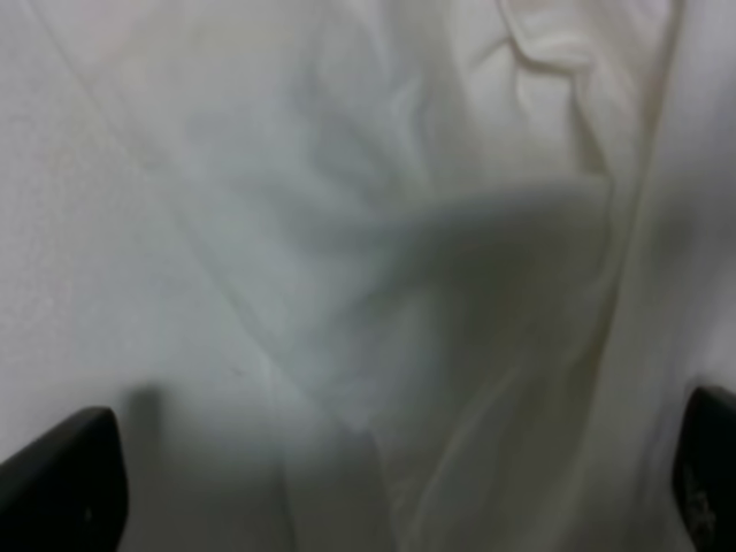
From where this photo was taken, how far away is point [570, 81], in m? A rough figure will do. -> 0.14 metres
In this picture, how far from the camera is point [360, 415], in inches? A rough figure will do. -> 6 inches
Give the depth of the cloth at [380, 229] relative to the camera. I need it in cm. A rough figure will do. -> 14 centimetres
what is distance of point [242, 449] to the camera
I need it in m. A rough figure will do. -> 0.14 metres
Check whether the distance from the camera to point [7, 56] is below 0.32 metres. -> yes
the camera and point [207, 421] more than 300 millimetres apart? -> no
